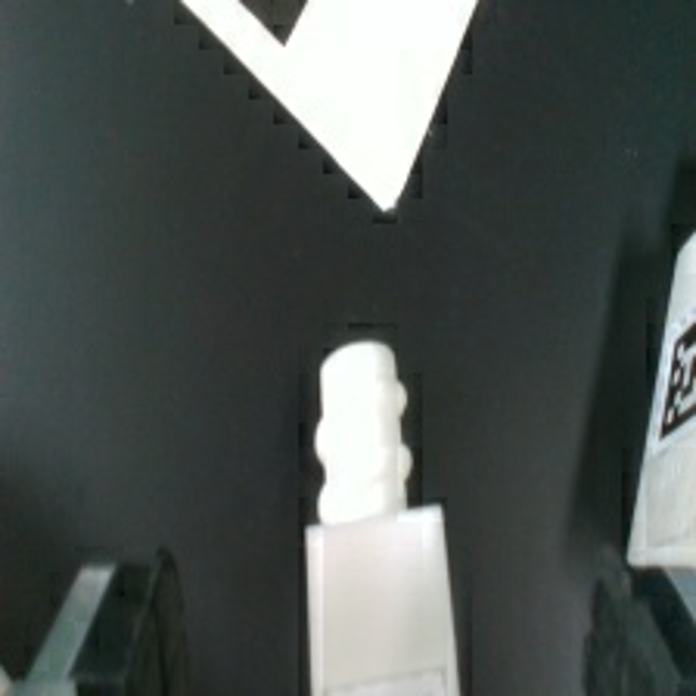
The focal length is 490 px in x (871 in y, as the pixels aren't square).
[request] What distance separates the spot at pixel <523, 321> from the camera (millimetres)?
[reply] 152 millimetres.
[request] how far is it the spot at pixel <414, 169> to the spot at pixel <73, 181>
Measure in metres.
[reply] 0.108 metres.
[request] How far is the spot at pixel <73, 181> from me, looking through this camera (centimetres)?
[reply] 15.3 centimetres.
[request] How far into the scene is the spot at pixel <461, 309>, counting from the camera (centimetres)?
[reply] 15.2 centimetres.
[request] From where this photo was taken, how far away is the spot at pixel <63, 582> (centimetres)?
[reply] 12.9 centimetres.
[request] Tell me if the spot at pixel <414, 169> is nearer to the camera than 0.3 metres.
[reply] Yes.
